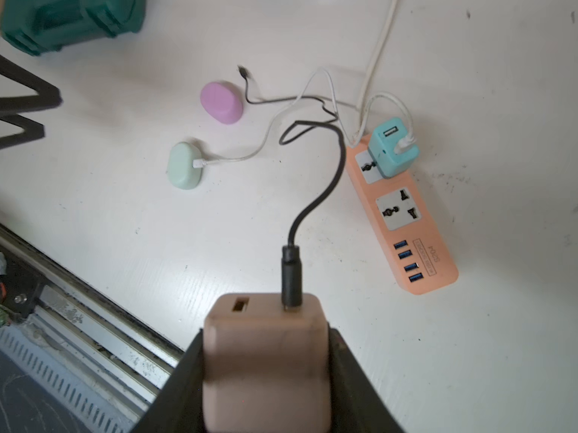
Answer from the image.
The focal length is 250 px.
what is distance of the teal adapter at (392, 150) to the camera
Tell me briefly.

Close to 22.2 centimeters.

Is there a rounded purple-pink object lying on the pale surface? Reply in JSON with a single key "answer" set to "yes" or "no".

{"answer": "yes"}

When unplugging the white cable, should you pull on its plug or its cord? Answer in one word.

Plug

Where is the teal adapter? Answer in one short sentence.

The teal adapter is plugged into one end of the orange power strip.

